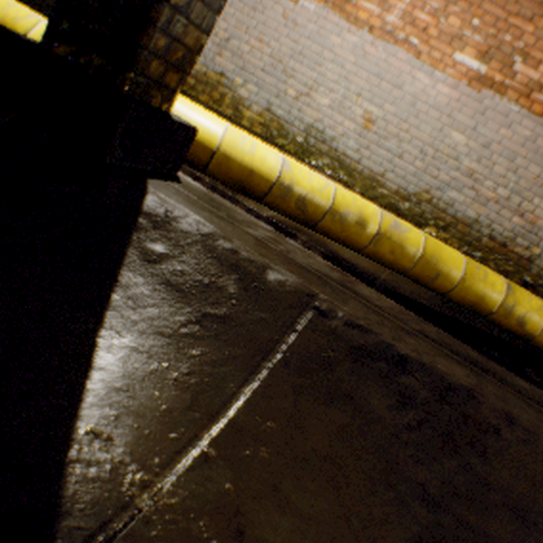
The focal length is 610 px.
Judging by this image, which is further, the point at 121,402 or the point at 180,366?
the point at 180,366

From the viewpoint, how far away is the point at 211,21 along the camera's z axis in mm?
2630

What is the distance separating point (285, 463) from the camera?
1494mm

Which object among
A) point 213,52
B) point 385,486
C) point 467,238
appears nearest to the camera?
point 385,486

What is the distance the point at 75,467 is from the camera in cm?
120

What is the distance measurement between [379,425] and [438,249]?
3682mm

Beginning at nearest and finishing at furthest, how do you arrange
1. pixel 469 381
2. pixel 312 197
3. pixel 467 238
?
pixel 469 381 < pixel 312 197 < pixel 467 238

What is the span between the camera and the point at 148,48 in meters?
2.34

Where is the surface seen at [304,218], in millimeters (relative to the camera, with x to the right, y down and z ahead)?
(268, -401, 4758)

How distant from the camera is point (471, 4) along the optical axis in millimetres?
6545

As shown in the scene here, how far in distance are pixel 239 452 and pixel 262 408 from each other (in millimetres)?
181

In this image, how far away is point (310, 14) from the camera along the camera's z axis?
7081 mm

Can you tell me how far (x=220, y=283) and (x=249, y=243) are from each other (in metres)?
0.36

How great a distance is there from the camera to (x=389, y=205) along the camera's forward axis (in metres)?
7.03

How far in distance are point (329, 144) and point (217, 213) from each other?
491cm

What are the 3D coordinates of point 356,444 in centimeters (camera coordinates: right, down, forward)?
(23, 47, 163)

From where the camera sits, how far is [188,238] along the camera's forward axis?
205 centimetres

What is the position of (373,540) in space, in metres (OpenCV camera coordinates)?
(0.24, 0.62, 1.39)

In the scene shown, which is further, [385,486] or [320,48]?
[320,48]

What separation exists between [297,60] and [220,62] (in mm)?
938

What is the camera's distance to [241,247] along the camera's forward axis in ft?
6.98

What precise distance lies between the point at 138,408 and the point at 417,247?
396 cm

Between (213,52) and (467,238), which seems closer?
(467,238)
